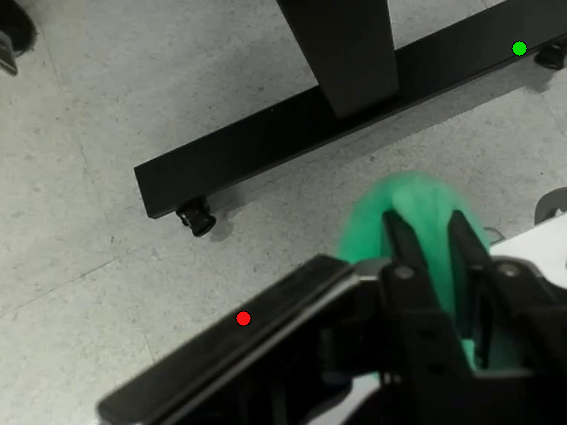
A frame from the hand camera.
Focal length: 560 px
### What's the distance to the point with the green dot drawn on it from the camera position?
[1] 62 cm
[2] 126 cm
[1]

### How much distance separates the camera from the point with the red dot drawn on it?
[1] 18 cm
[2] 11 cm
[2]

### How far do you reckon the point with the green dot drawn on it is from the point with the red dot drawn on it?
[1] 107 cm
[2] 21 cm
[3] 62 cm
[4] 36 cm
[3]

